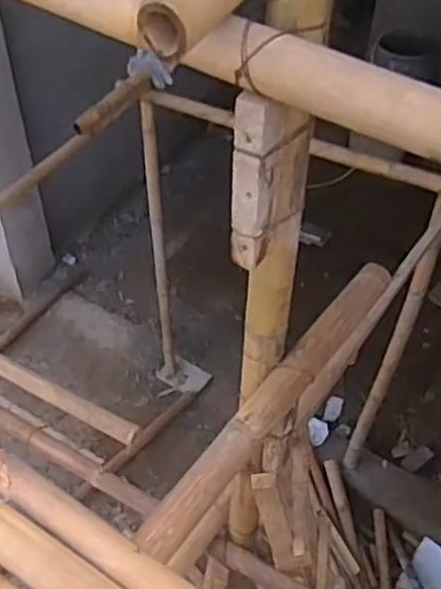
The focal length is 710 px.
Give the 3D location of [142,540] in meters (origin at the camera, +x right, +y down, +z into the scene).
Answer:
(-0.107, 0.337, 0.938)

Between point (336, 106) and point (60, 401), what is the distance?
4.576 feet

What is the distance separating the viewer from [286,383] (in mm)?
1105

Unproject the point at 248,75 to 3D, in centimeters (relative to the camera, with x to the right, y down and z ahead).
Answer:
(2.7, -21.1, 74.7)

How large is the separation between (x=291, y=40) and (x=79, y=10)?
0.794 feet

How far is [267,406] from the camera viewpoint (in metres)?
1.086

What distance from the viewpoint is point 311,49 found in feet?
2.376

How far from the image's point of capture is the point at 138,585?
32.79 inches

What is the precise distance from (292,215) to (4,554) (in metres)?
0.562

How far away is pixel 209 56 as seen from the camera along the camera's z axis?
74.8 cm

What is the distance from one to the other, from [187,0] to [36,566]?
64.6cm

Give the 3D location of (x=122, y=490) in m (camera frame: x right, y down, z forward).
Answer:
(-0.249, 0.496, 1.744)

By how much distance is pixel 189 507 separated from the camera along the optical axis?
976 millimetres

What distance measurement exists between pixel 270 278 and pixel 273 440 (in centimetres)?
41.2

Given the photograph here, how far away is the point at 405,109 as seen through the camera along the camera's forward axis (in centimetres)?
69.0

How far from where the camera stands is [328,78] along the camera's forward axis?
722 millimetres

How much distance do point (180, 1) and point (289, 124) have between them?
215 mm

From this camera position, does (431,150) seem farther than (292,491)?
No

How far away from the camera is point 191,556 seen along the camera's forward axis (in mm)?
1558
